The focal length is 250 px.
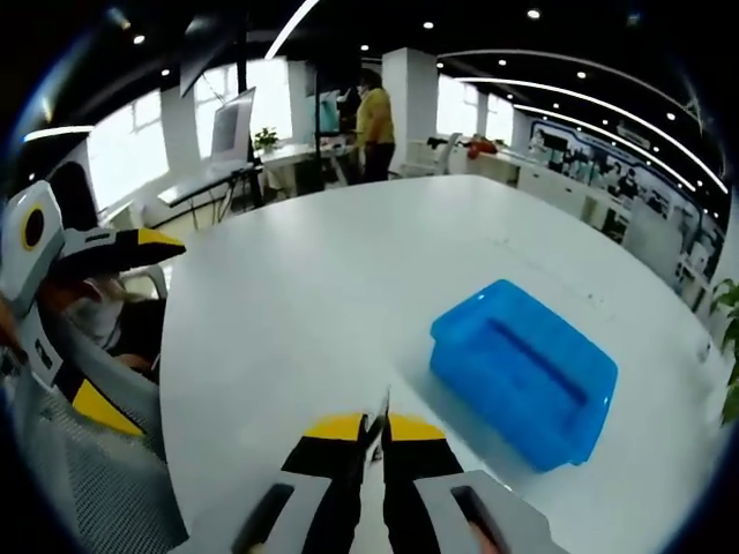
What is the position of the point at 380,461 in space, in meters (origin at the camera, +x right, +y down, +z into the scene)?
(0.006, 0.122, 0.151)

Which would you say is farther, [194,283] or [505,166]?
[505,166]

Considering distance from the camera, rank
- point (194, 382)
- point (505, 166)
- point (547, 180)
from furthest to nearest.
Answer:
point (505, 166), point (547, 180), point (194, 382)

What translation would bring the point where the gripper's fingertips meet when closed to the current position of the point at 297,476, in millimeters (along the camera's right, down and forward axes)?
(-24, -13, -75)

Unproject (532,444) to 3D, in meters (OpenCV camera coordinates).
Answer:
(0.118, 0.110, 0.126)

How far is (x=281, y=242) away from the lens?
407 mm

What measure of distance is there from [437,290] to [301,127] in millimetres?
4652

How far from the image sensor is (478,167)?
253.3 cm

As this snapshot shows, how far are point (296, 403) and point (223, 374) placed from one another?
0.281 feet

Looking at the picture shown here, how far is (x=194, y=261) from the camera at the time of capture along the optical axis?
0.374 metres

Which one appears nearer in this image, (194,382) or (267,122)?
(194,382)

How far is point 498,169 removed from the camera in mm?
2671

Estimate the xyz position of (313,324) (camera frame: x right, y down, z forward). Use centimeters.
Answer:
(-6.3, 3.2, 25.7)

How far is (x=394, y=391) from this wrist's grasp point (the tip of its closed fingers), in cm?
7.5

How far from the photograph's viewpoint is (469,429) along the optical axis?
6.49 inches

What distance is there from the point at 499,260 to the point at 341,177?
204.8cm

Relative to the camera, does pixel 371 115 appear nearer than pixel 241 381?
No

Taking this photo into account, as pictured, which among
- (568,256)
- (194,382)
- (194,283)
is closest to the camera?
(194,382)

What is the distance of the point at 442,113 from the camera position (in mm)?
3880

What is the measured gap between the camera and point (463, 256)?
0.370 metres

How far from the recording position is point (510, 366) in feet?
0.677

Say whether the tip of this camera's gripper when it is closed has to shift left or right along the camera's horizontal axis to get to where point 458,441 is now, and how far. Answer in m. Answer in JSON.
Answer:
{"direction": "right", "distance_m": 0.064}

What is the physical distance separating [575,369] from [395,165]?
13.696 feet

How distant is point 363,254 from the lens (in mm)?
370

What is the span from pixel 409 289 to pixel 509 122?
6231mm

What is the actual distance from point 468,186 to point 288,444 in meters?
0.889

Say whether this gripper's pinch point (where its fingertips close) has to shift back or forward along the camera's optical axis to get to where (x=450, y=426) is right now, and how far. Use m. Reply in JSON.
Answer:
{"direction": "forward", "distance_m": 0.043}
